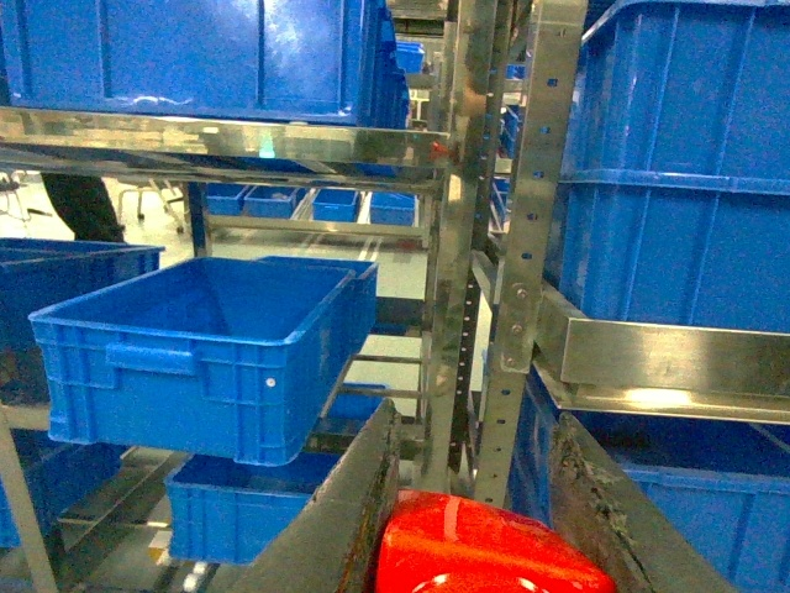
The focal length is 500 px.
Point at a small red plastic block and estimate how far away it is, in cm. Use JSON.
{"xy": [448, 544], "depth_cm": 7.0}
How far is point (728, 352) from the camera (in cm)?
51.4
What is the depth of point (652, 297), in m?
0.516
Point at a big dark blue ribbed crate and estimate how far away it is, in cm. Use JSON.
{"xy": [684, 250], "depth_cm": 50.0}
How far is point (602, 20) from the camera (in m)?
0.513
